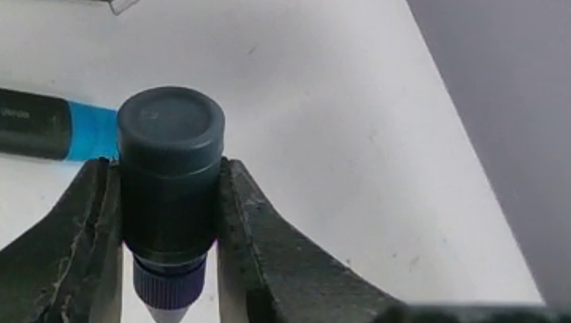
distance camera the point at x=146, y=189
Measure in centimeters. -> 12.2
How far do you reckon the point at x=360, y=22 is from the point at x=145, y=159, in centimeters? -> 46.5
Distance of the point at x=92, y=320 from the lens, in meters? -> 0.091
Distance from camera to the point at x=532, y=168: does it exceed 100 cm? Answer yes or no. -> no
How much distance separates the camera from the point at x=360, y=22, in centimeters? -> 56.1
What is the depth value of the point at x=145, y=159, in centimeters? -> 11.8
